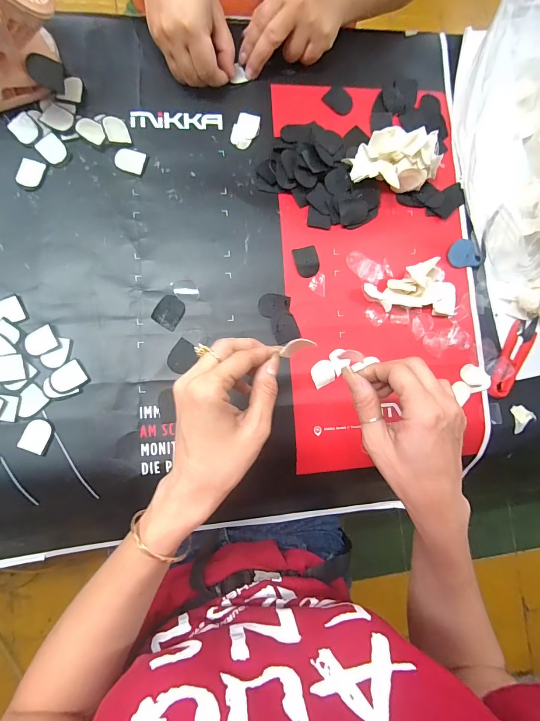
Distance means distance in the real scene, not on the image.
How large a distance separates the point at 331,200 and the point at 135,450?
341mm

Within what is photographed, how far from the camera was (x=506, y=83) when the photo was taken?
40.4 cm

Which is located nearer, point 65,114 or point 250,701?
point 250,701

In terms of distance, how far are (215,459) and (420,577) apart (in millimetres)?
219

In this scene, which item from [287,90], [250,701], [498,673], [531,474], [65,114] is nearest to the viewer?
[250,701]

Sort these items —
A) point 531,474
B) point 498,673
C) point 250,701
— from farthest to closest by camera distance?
point 531,474, point 498,673, point 250,701

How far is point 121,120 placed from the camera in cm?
36.7

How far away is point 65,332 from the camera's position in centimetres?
34.4

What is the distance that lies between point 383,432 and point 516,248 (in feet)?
0.98

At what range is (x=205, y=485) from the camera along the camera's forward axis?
23.2 centimetres

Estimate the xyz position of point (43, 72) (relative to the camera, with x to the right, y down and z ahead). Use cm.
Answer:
(-22.6, -28.8, 34.2)

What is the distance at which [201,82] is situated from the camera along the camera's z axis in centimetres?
36.0

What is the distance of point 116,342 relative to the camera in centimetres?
34.9

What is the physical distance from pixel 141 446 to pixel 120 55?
0.42 meters

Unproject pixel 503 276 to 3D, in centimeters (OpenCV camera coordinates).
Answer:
(27.8, -10.0, 40.7)

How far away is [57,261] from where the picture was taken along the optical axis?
0.34 metres

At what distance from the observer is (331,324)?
0.38 m

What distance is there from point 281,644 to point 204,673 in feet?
0.17

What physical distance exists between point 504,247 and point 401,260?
0.382 feet

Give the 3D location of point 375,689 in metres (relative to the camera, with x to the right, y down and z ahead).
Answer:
(0.060, 0.188, 0.195)

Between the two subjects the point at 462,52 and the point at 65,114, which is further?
the point at 462,52

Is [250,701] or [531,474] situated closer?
[250,701]

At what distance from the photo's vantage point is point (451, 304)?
1.270ft
